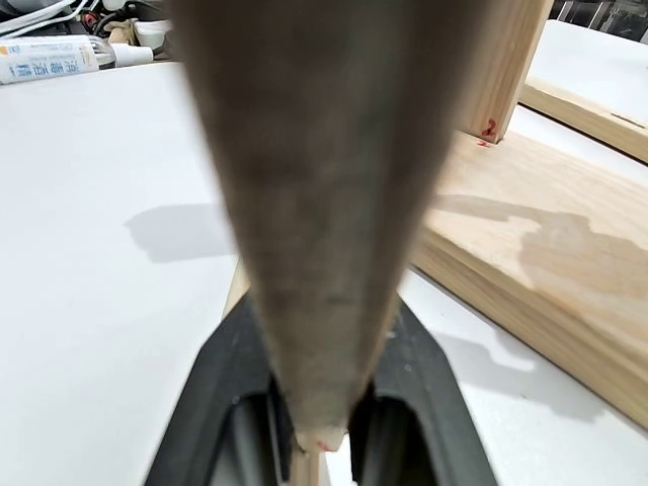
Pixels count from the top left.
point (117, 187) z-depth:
0.182 meters
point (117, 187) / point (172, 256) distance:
0.070 meters
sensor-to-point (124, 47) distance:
0.315 meters
